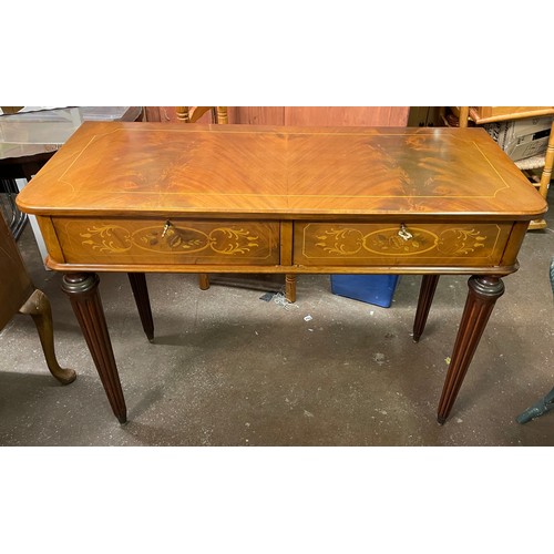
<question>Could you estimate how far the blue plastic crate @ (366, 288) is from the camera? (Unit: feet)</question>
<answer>Estimated at 8.5 feet.</answer>
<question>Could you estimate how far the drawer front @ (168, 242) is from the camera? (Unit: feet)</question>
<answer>Estimated at 5.8 feet.</answer>
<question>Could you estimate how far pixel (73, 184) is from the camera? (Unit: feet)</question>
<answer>Estimated at 5.8 feet.</answer>
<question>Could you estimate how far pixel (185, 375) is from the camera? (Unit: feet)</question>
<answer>Estimated at 7.6 feet.</answer>
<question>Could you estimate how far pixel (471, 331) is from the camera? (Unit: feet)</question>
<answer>Estimated at 6.3 feet.</answer>
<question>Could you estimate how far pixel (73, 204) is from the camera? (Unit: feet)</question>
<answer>Estimated at 5.6 feet.</answer>
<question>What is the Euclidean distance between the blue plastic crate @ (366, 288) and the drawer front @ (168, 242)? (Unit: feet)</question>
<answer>It comes to 3.3 feet.</answer>
